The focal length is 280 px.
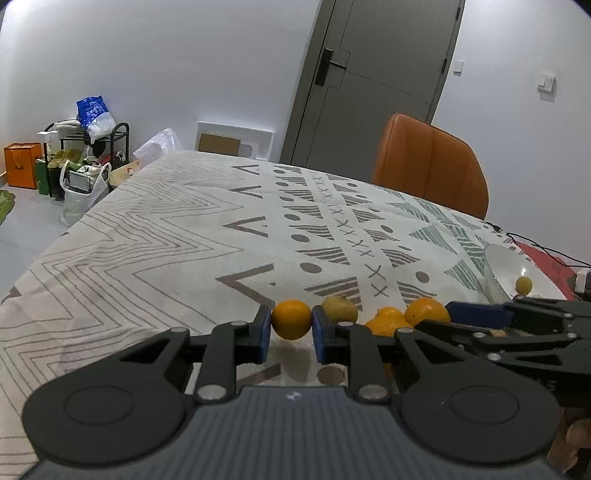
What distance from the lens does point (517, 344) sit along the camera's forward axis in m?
0.097

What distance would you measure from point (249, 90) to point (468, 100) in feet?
4.115

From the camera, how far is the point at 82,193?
3.689ft

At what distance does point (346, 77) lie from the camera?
4.430 feet

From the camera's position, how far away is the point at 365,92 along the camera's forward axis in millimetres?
1406

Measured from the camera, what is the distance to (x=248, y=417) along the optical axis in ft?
0.166

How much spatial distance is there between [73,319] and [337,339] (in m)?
0.160

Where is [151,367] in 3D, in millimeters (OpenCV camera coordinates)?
(-40, 34, 64)

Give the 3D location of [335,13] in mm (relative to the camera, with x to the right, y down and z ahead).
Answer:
(240, -1316, 1116)

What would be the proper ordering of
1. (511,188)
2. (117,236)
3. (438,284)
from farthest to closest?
(511,188)
(438,284)
(117,236)

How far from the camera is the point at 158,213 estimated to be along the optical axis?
0.248 m

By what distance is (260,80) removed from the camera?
1346 mm

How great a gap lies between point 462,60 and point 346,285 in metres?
1.787

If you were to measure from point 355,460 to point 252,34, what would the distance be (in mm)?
1684

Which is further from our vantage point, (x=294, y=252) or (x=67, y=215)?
(x=67, y=215)

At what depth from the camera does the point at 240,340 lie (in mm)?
99

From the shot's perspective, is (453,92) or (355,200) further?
(453,92)

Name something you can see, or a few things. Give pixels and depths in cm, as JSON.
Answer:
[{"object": "orange chair", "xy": [429, 166], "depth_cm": 74.4}, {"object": "dull greenish-brown fruit", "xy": [340, 308], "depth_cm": 17.3}, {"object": "table", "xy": [155, 259], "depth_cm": 19.4}, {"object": "small yellow-green fruit", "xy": [523, 285], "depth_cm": 28.2}]
